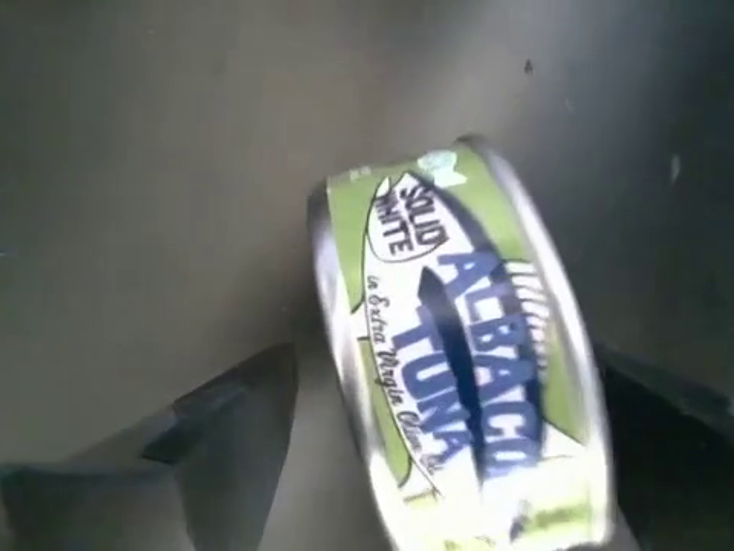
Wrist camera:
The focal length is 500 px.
[INFO] closer: the spot at [354, 221] or the spot at [483, 49]: The spot at [354, 221]
[INFO] the spot at [302, 211] range from camera: 152 mm
[INFO] the spot at [649, 234] range from camera: 150 mm
[INFO] 3D dist the spot at [682, 265] to the spot at [302, 211]: 120 mm
[INFO] the spot at [213, 175] depth: 151 mm
[INFO] true distance the spot at [649, 234] to the spot at [483, 49]: 77 mm
[INFO] estimated depth of the spot at [136, 89]: 151 mm
[INFO] depth to the spot at [682, 265]: 151 mm
